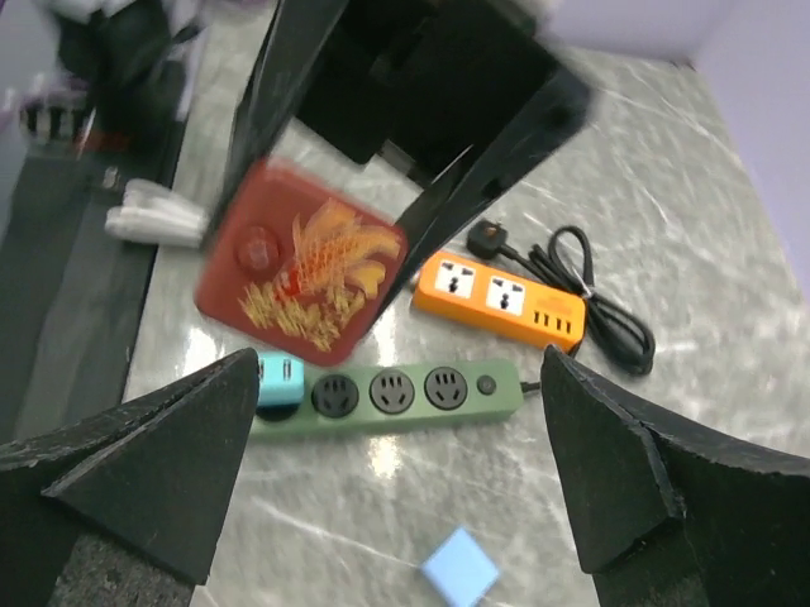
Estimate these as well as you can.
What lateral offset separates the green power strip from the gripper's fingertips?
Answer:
7mm right
